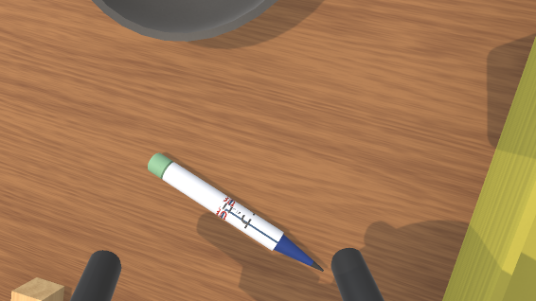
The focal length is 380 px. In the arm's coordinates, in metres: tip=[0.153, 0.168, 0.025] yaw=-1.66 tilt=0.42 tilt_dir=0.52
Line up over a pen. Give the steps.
Pen: at (226, 208)
Going straight down, the gripper lands at: (247, 231)
Gap right in the image ≈ -0.009 m
Gap up in the image ≈ 0.010 m
Image right, in the arm's axes = (cos(yaw), sin(yaw)) = (cos(-1.66), sin(-1.66)) = (-0.089, -0.996)
Image up, in the arm's axes = (-sin(yaw), cos(yaw)) = (0.996, -0.089)
Move = gap right · image right + gap up · image up = -0.009 · (-0.089, -0.996) + 0.010 · (0.996, -0.089) = (0.011, 0.008) m
Target = tip + move = (0.153, 0.168) + (0.011, 0.008) = (0.164, 0.176) m
Length of the move = √(0.011² + 0.008²) = 0.014 m
Already lined up (within 0.02 m)? 0.014 < 0.02, so yes
